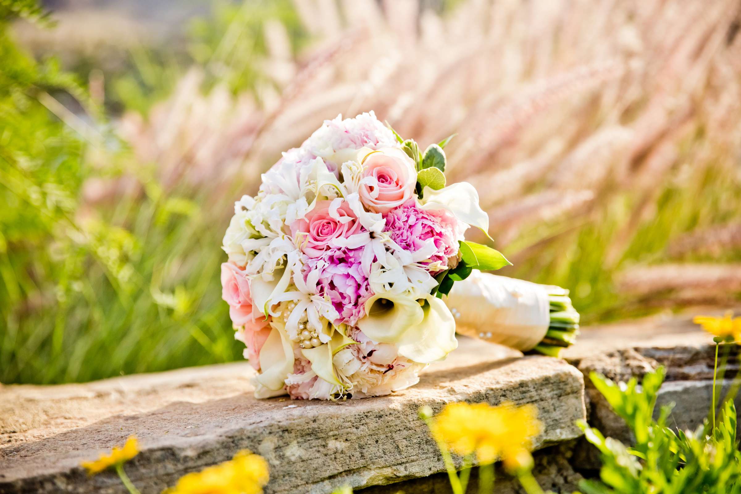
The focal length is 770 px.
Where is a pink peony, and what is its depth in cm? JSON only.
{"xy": [424, 230], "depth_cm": 57.8}
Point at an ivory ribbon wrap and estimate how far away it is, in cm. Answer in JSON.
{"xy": [500, 309], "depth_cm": 68.7}
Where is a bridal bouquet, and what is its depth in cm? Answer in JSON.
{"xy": [369, 269], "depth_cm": 56.8}
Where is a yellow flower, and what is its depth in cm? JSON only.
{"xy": [489, 432], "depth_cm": 43.4}
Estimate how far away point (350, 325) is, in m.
0.582
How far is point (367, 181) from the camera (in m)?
0.575
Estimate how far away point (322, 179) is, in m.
0.578
